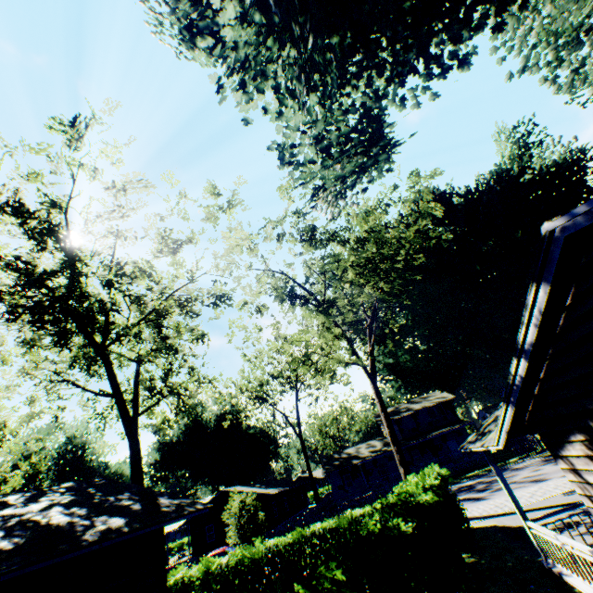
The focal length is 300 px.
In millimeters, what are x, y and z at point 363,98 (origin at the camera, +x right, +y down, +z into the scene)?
(2310, -6802, 10195)

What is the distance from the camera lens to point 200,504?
803 cm

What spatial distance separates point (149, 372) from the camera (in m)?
22.3

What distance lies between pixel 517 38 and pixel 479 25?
709 cm

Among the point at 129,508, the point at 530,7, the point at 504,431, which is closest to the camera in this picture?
the point at 504,431

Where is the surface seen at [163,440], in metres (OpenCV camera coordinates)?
(-27.69, 30.01, 61.75)

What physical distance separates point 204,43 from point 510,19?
6355 millimetres

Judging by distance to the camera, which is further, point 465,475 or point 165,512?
point 465,475

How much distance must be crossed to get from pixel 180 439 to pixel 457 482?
170ft

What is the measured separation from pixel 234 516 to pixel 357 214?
866 inches

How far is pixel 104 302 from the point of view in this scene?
1455cm

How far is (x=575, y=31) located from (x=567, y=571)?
1457cm

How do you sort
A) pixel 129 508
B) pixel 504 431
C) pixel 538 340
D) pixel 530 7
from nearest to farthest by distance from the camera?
1. pixel 538 340
2. pixel 504 431
3. pixel 129 508
4. pixel 530 7

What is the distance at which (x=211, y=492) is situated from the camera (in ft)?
206

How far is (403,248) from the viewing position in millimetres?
22312

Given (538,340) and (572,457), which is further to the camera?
(572,457)

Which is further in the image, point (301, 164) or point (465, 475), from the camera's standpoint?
point (465, 475)

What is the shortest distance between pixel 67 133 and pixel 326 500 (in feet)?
174

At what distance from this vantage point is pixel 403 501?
8.59 metres

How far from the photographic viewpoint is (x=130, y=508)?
7906 mm

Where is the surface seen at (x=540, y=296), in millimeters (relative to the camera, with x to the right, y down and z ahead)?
(3435, -7, 4172)

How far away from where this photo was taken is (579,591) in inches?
293

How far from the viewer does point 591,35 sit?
25.2 feet
